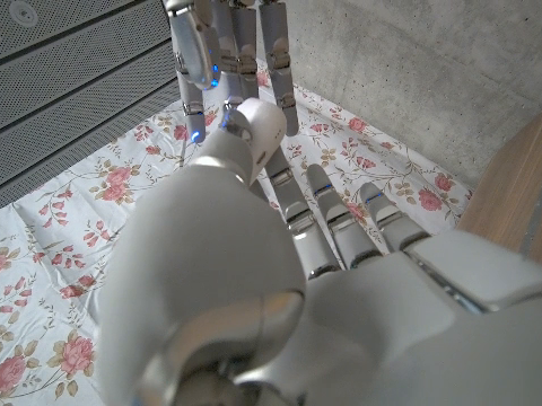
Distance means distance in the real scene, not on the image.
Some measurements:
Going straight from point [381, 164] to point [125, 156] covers 28.1 inches.
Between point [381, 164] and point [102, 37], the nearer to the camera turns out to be point [381, 164].
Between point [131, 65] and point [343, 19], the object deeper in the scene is point [131, 65].
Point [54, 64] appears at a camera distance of 45.2 inches.
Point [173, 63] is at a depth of 60.7 inches.
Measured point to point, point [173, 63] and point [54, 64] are 22.0 inches apart.
